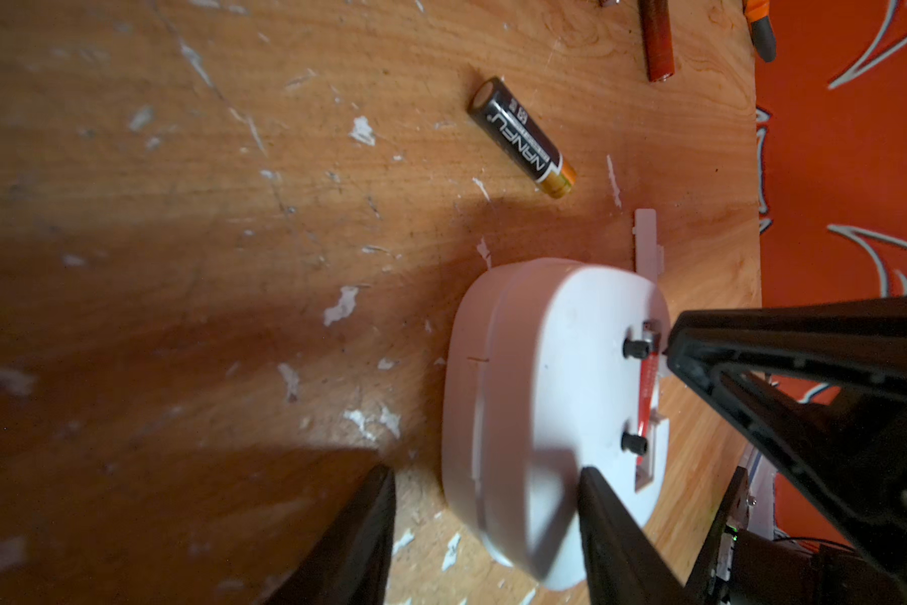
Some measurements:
Input: Can you tell me the distance from the gripper's fingers to the red battery at pixel 648,387? Report lengths in centimetres. Number only.
Output: 6.4
